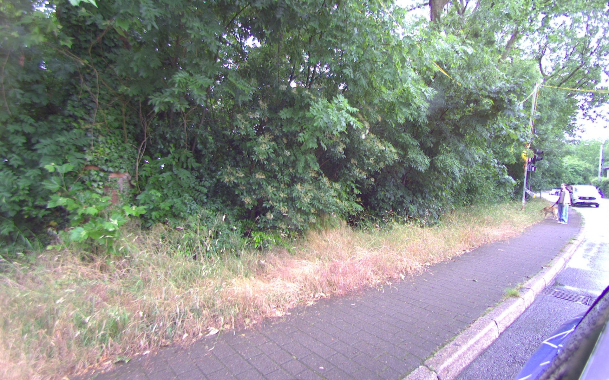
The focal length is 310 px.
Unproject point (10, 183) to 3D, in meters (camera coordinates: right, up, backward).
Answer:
(-2.85, 0.03, -3.09)

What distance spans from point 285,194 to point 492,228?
635 centimetres

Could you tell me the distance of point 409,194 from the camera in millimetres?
8587

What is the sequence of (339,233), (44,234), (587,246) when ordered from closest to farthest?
(44,234), (339,233), (587,246)

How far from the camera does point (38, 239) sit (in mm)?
3637

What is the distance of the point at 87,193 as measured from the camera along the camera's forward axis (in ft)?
11.9

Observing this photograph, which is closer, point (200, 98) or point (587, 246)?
point (200, 98)

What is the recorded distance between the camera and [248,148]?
444 cm

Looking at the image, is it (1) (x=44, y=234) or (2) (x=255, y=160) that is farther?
(2) (x=255, y=160)

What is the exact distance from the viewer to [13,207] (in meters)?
3.23

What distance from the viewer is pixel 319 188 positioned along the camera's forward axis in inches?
200

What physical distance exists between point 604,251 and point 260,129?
28.6 ft

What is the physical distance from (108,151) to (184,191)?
1.06m

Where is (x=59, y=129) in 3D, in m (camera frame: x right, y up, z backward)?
(-2.89, 0.66, -3.77)

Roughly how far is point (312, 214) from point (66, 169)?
358 centimetres

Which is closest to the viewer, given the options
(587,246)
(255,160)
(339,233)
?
(255,160)

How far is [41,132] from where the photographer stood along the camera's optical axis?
3.70m

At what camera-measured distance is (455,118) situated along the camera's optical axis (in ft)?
25.9

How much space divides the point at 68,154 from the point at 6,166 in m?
0.55

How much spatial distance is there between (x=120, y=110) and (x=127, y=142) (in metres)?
0.40

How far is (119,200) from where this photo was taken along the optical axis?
13.2 ft

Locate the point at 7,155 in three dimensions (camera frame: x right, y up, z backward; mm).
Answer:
(-3046, 315, -3273)

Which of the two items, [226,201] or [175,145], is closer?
[175,145]
